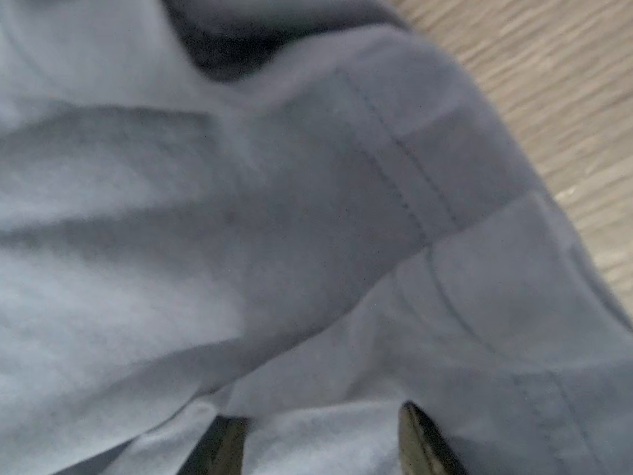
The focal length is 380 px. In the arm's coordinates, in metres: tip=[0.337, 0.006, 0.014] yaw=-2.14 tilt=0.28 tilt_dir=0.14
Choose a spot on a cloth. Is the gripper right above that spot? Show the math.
Cloth: at (169, 205)
Where the gripper would land: (337, 418)
Error right in the image ~ -0.037 m
Error up in the image ~ 0.051 m
Image right, in the arm's axes = (cos(yaw), sin(yaw)) = (cos(-2.14), sin(-2.14)) = (-0.539, -0.842)
Image up, in the arm's axes = (-sin(yaw), cos(yaw)) = (0.842, -0.539)
Move = error right * image right + error up * image up = -0.037 * (-0.539, -0.842) + 0.051 * (0.842, -0.539) = (0.063, 0.004) m
Goal = tip + move = (0.337, 0.006) + (0.063, 0.004) = (0.400, 0.010) m
Length of the move = sqrt(0.063**2 + 0.004**2) = 0.063 m
Lined up (within 0.02 m)? 0.063 >= 0.02, so no
